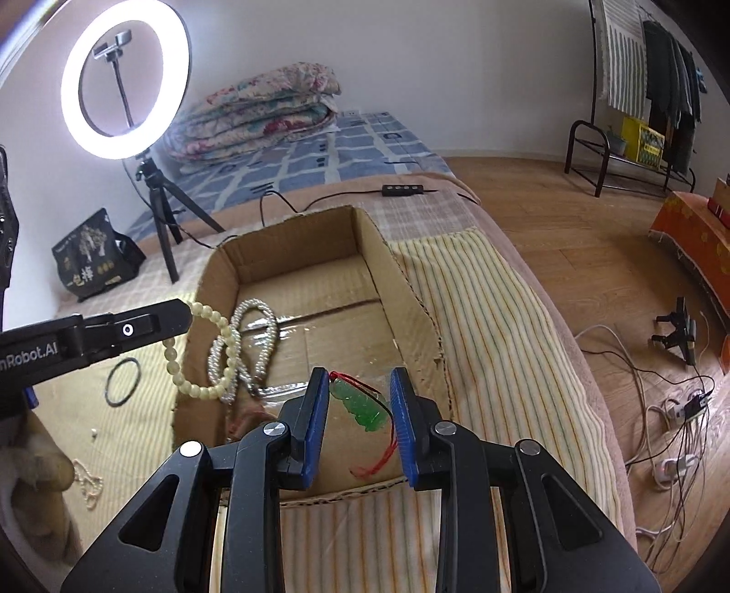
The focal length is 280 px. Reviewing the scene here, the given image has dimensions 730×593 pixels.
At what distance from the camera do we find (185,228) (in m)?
0.494

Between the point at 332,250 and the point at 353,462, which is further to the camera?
the point at 332,250

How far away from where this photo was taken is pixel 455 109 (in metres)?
1.236

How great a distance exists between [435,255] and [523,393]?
0.177 meters

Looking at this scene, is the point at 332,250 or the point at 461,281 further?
the point at 332,250

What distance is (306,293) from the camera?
28.8 cm

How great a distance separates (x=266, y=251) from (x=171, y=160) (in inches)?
42.02

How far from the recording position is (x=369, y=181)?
488 mm

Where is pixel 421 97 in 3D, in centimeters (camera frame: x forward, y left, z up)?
(119.8, -33.8, 111.7)

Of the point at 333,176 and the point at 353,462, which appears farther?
the point at 333,176

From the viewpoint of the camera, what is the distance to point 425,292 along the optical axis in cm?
27.0

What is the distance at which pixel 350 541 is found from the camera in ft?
0.439

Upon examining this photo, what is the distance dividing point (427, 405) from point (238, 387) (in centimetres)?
18.6

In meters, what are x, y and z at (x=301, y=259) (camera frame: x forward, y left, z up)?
(0.314, 0.066, 0.051)

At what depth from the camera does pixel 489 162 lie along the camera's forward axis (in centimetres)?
135.7

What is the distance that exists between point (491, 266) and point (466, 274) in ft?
0.111

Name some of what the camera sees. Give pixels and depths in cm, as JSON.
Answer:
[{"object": "box", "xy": [297, 247], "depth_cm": 30.5}, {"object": "pendant", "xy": [361, 407], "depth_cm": 15.1}]

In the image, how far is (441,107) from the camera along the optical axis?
1.233 meters
